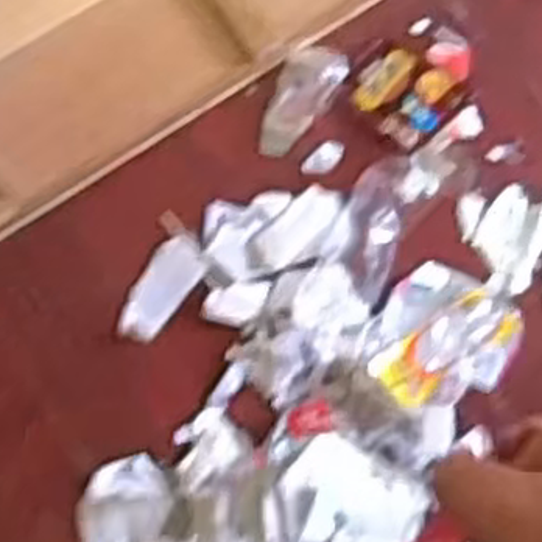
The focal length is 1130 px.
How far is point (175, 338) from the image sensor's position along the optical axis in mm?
1422

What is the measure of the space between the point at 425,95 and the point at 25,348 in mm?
600

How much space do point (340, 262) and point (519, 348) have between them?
0.25 meters

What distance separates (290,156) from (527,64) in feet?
1.14

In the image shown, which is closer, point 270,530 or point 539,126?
point 270,530

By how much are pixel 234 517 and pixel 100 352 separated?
269 mm

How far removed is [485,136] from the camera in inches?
57.64

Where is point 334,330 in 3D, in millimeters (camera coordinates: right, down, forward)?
(78, 73, 1403)

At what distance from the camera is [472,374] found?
1371mm

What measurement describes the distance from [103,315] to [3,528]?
0.897 ft

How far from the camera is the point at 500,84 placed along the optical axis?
1483 millimetres

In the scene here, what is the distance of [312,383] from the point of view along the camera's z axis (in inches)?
54.57

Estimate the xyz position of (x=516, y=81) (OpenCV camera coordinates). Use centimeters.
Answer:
(32.9, -25.3, 148.6)

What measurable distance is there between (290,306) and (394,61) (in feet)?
1.18

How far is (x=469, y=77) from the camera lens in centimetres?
148.5

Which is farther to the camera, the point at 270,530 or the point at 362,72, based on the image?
the point at 362,72

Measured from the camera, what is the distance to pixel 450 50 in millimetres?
1492

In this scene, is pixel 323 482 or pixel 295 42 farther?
pixel 295 42

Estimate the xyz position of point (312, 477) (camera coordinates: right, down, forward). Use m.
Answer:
(0.049, 0.238, 1.336)

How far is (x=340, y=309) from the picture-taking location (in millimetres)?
1411

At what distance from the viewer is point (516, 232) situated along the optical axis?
1415 millimetres
